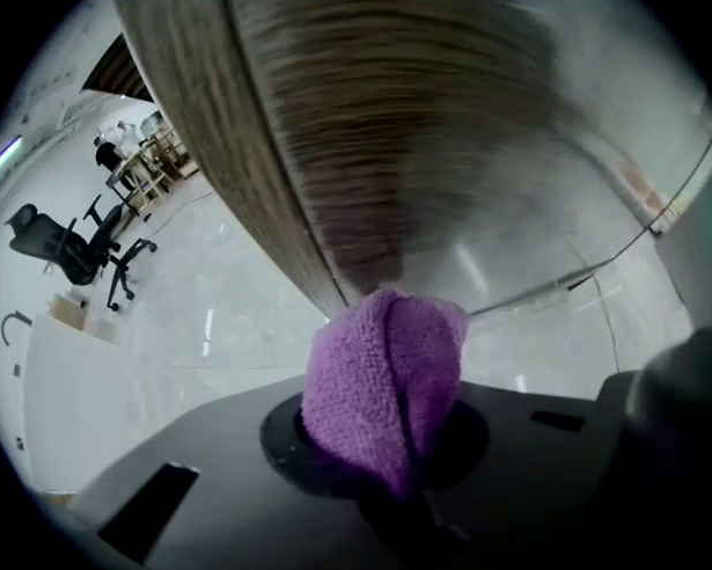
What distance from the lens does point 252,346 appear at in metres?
0.48

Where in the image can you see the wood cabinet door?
[371, 137]

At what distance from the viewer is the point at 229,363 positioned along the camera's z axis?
0.46 meters

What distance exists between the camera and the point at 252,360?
0.46 metres

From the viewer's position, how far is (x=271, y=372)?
0.44 m

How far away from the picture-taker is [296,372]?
1.404ft
